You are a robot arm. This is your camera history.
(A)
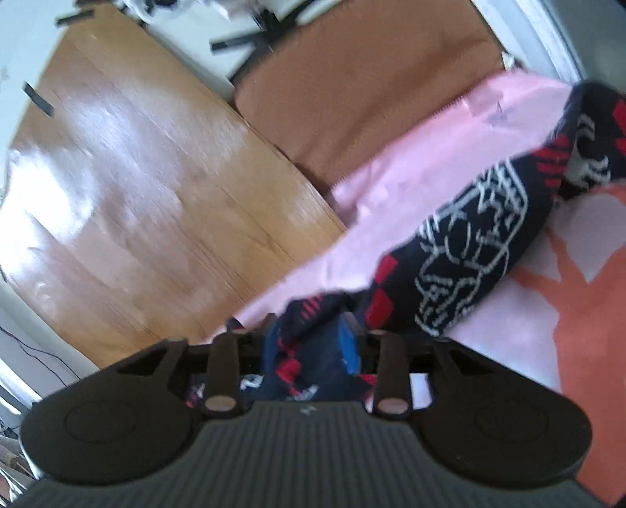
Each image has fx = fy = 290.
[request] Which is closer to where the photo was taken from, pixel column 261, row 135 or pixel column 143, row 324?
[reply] pixel column 261, row 135
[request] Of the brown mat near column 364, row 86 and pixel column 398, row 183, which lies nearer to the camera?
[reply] the brown mat near column 364, row 86
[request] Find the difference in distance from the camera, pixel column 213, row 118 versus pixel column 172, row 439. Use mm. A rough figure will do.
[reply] 215 millimeters
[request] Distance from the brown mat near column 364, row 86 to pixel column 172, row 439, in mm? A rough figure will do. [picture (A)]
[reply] 282 millimeters
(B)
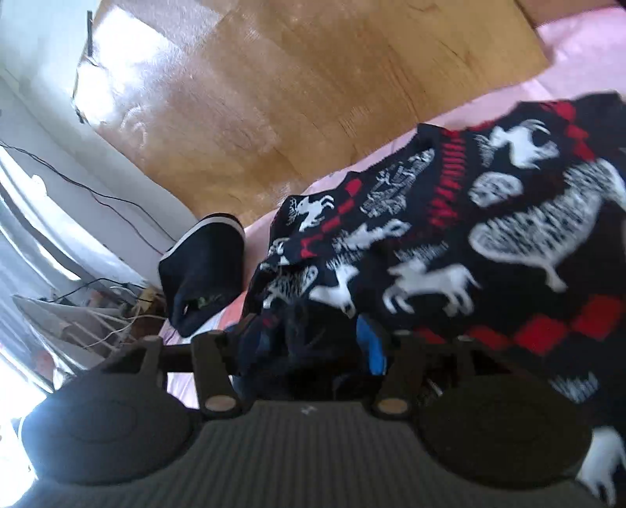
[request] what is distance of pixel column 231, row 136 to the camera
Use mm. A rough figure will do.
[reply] 412 millimeters
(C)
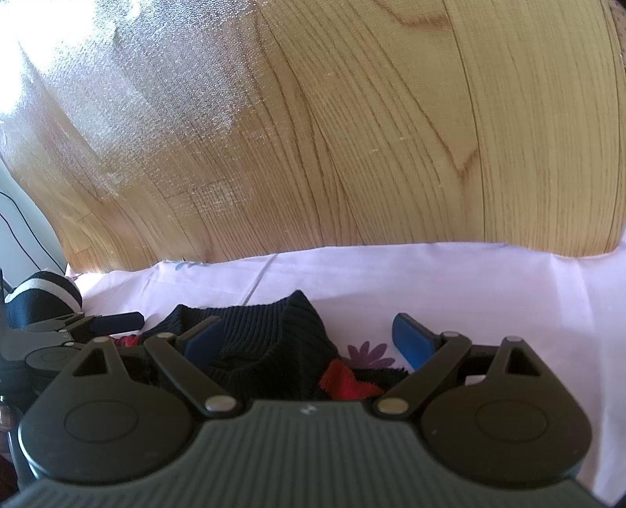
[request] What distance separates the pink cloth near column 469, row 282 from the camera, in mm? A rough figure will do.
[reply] 166 millimeters
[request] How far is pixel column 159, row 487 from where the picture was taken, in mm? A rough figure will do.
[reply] 31 millimeters
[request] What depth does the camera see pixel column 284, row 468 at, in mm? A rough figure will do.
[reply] 40 millimeters
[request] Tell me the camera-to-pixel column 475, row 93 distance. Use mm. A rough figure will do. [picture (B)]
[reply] 284 millimeters
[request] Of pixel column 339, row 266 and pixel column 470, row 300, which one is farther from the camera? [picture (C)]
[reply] pixel column 339, row 266
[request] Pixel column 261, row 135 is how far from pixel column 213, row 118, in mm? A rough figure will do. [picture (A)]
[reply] 57 millimeters
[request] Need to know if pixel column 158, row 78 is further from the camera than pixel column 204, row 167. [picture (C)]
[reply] no
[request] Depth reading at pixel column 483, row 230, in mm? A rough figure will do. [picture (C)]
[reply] 173 millimeters
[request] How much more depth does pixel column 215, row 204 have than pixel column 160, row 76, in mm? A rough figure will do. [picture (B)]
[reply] 232 millimeters
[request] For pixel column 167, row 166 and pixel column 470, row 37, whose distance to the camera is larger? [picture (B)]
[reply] pixel column 167, row 166
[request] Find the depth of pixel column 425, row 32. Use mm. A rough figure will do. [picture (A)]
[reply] 194 millimeters
